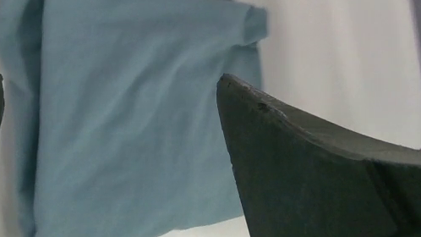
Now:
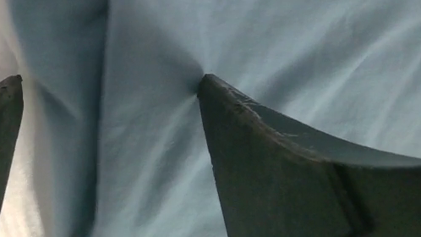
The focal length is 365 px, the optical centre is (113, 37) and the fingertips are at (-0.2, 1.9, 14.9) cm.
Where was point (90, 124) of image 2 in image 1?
[37, 97]
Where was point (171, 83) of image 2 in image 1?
[77, 76]
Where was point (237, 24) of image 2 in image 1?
[110, 51]
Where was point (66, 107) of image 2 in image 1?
[22, 89]
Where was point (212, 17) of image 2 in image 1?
[96, 47]
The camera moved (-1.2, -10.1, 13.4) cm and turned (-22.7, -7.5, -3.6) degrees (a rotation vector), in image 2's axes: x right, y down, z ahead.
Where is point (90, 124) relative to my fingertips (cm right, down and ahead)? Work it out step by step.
Match in image 1: (37, 97)
Lens distortion: small
Without the rotation = (37, 97) rotated by (22.7, 7.5, 3.6) degrees = (87, -53)
Shift in y = -53 - 124 = -177 px
Pixels from centre = -53 - 37 = -90 px
Depth = (focal length × move down - pixels from centre × move ahead) / shift = (365 × (-10.1) - (-90) × 13.4) / (-177) = (-3686.5 - (-1206)) / (-177) = -2480.5 / (-177) = 14.0 cm
Right of the camera = (x - centre x) × depth / focal length = (90 - 113) × 14.0 / 365 = -0.9 cm
Down from the camera = (y - centre y) × depth / focal length = (124 - 37) × 14.0 / 365 = 3.3 cm
From the fingertips = (right, down, depth) - fingertips = (-0.9, 3.3, 14.0) - (-0.2, 1.9, 14.9) = (-0.7, 1.4, -0.9) cm
Between the fingers? yes
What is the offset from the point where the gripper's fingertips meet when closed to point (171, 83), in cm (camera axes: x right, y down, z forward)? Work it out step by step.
Match in image 1: (77, 76)
Lens distortion: small
Without the rotation = (77, 76) rotated by (22.7, 7.5, 3.6) degrees = (127, -73)
Shift in y = -73 - 83 = -156 px
Pixels from centre = -73 - 37 = -110 px
Depth = (focal length × move down - pixels from centre × move ahead) / shift = (365 × (-10.1) - (-110) × 13.4) / (-156) = (-3686.5 - (-1474)) / (-156) = -2212.5 / (-156) = 14.2 cm
Right of the camera = (x - centre x) × depth / focal length = (171 - 113) × 14.2 / 365 = 2.3 cm
Down from the camera = (y - centre y) × depth / focal length = (83 - 37) × 14.2 / 365 = 1.8 cm
From the fingertips = (right, down, depth) - fingertips = (2.3, 1.8, 14.2) - (-0.2, 1.9, 14.9) = (2.5, -0.1, -0.7) cm
Between the fingers? maybe
